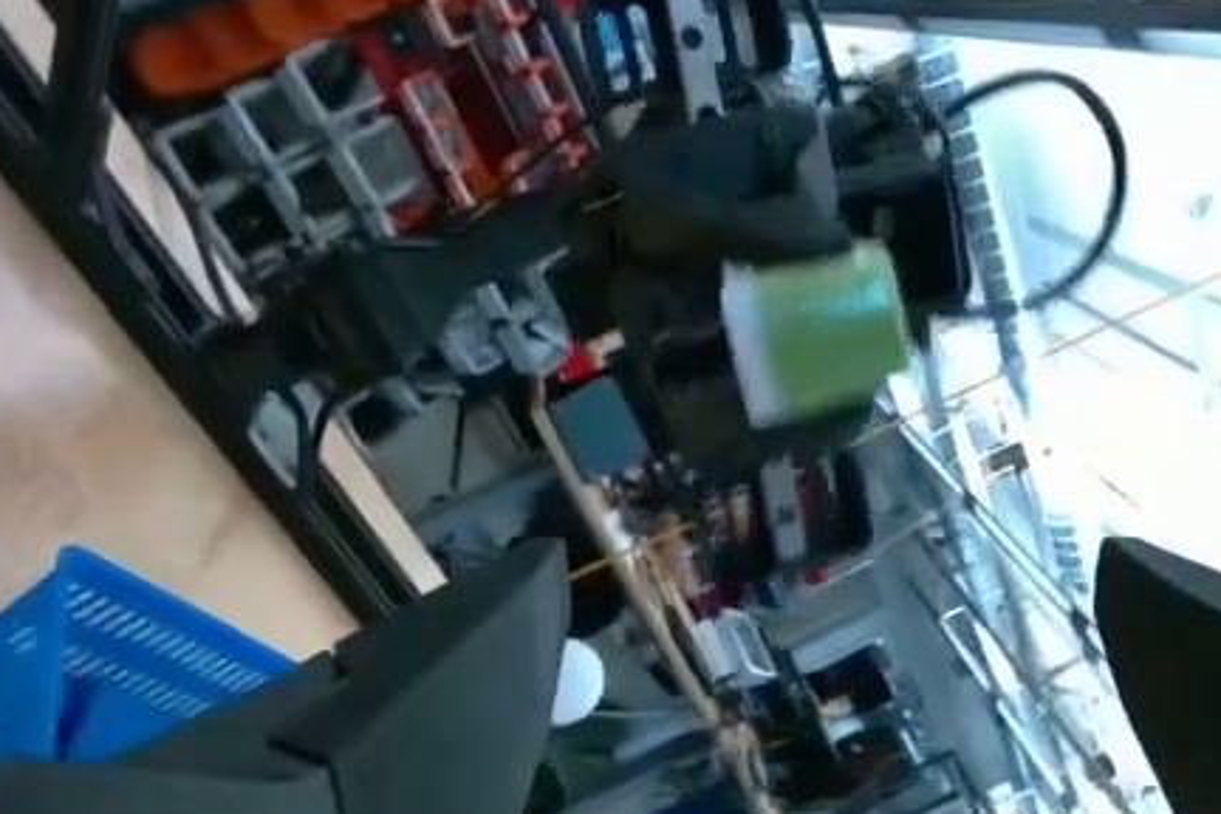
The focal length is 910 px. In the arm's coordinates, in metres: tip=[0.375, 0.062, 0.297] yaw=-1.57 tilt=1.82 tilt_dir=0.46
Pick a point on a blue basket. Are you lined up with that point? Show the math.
Blue basket: at (100, 662)
Where the gripper would land if it went straight down: left of the image
Offset right in the image ≈ -0.103 m (measured parallel to the ground, though from here the point appears right of the landing spot)
Offset up in the image ≈ 0.278 m
Image right, in the arm's axes = (cos(yaw), sin(yaw)) = (cos(-1.57), sin(-1.57)) = (0.001, -1.000)
Image up, in the arm's axes = (-sin(yaw), cos(yaw)) = (1.000, 0.001)
Move = offset right × image right + offset up × image up = -0.103 × (0.001, -1.000) + 0.278 × (1.000, 0.001) = (0.278, 0.103) m
Target = tip + move = (0.375, 0.062) + (0.278, 0.103) = (0.653, 0.165) m
Length of the move = √(0.278² + 0.103²) = 0.296 m
Lined up (within 0.02 m)? 0.296 ≥ 0.02, so no
